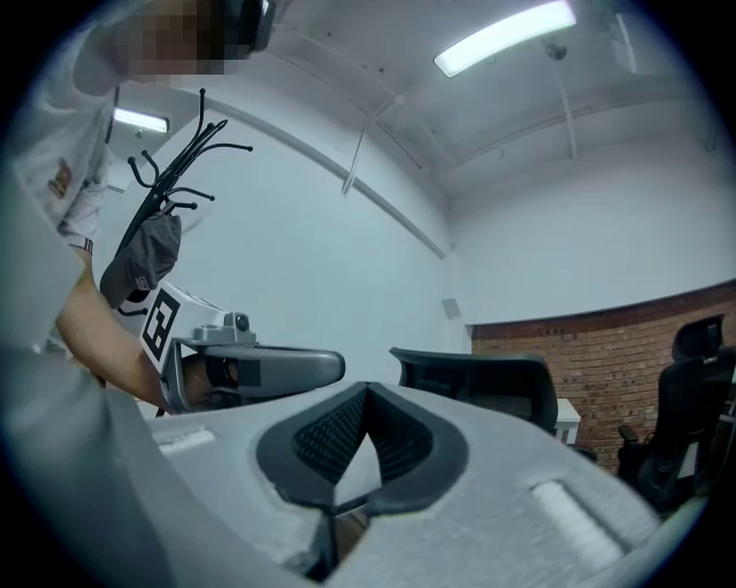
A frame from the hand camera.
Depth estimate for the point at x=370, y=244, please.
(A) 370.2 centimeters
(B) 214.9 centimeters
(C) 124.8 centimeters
C
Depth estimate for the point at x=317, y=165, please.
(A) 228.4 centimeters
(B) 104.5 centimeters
B
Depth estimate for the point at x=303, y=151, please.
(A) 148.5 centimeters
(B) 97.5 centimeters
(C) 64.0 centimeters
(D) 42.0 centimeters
B
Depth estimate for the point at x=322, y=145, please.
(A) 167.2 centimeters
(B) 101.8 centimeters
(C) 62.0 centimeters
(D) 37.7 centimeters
B
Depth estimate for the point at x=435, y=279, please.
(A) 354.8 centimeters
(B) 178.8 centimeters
B
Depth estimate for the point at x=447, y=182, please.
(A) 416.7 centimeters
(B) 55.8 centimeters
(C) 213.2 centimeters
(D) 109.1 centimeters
C
